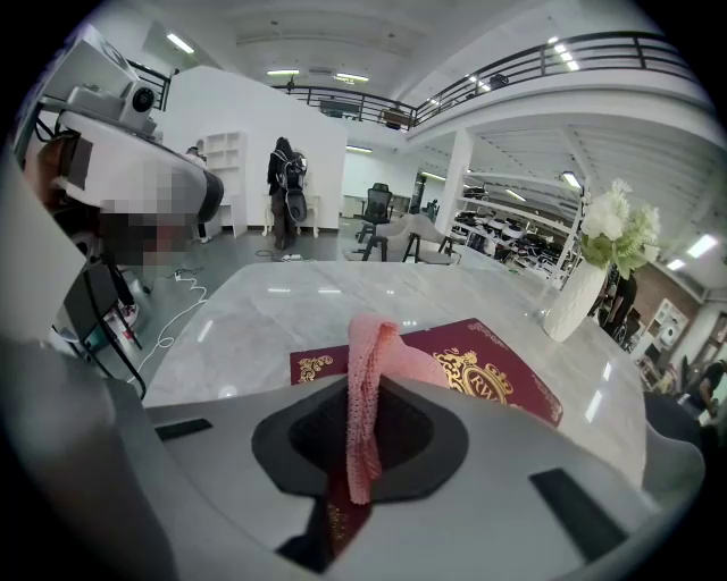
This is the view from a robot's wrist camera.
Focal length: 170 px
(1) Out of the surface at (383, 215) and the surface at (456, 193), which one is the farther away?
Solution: surface at (383, 215)
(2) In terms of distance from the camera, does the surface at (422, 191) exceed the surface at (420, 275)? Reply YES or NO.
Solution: YES
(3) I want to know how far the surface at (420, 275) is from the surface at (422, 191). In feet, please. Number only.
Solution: 17.6
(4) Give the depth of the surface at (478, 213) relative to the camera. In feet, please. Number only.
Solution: 7.6
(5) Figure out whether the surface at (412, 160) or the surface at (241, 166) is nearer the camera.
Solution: surface at (241, 166)
